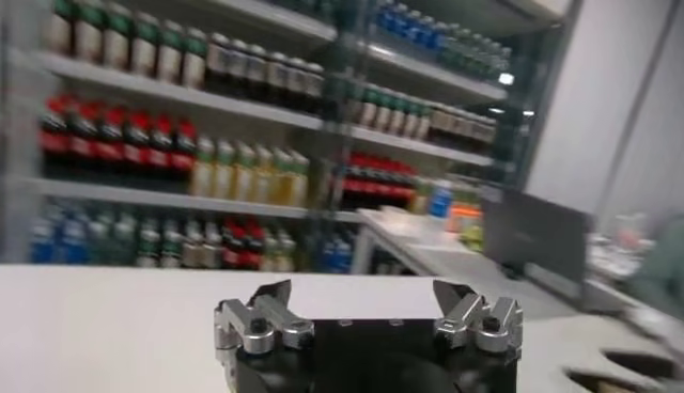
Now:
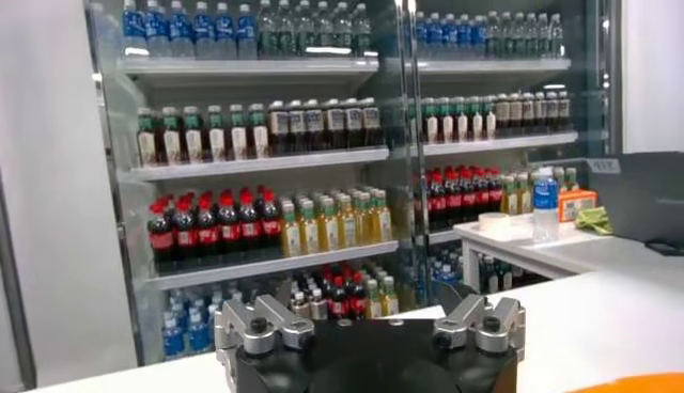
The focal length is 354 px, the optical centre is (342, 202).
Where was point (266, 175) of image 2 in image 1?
[192, 108]
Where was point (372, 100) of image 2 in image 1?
[318, 68]
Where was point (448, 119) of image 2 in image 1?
[385, 110]
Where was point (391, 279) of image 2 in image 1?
[292, 243]
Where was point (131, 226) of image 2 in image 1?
[18, 115]
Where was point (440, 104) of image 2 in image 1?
[382, 93]
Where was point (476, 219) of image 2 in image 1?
[380, 209]
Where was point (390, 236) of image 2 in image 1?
[300, 203]
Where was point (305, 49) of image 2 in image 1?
out of view
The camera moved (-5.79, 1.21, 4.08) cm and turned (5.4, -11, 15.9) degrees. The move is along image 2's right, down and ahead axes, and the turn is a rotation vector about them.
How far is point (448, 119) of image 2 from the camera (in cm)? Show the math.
Same point in image 1: (385, 110)
Lens distortion: small
Corrected for the turn = (385, 110) rotated by (-5.4, 11, -15.9) degrees = (431, 124)
Parallax in x = 431 - 448 = -17 px
Pixels from centre = 431 - 342 = 89 px
Depth = (focal length · move right - pixels from centre · move ahead) / parallax = (354 · (-5.79) - 89 · 4.08) / (-17) = (-2049.66 - 363.12) / (-17) = -2412.78 / (-17) = 141.9 cm
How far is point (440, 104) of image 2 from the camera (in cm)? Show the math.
Same point in image 1: (382, 93)
Lens distortion: small
Corrected for the turn = (382, 93) rotated by (-5.4, 11, -15.9) degrees = (423, 109)
Parallax in x = 423 - 440 = -17 px
Pixels from centre = 423 - 342 = 81 px
Depth = (focal length · move right - pixels from centre · move ahead) / parallax = (354 · (-5.79) - 81 · 4.08) / (-17) = (-2049.66 - 330.48) / (-17) = -2380.14 / (-17) = 140.0 cm
